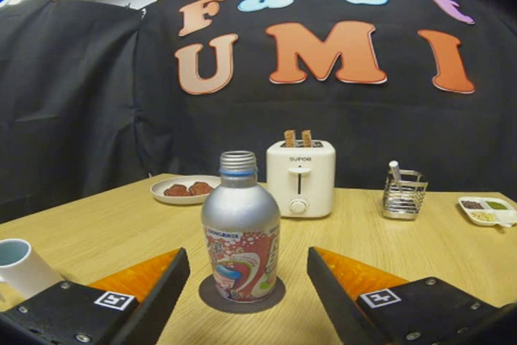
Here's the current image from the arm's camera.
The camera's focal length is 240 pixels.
Operator: distance camera the silver bottle at (241,231)
(in centimeters)
Robot: I'd say 18.8 cm.
Operator: When you look at this photo, can you tell me which of the two, the white toaster at (300,177) or the wooden table at (422,249), is positioned farther away from the camera that took it?
Robot: The white toaster is the farther one.
Operator: need width of the silver bottle at (241,231)
(in centimeters)
Robot: Approximately 6.7 cm.
Operator: Can you estimate how far the dark round coaster at (238,306) is from the wooden table at (422,249) (centimeters)?
Robot: Approximately 29.4 cm.
